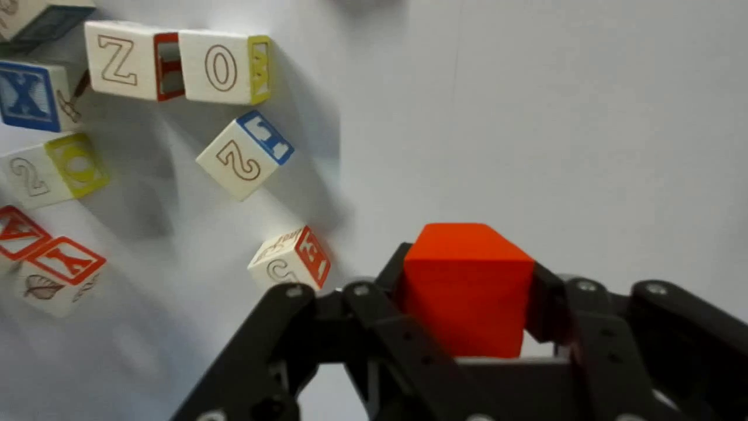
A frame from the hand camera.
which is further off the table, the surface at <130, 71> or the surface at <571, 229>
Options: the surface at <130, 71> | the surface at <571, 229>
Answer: the surface at <130, 71>
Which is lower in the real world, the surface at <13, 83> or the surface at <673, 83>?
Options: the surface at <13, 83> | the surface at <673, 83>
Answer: the surface at <673, 83>
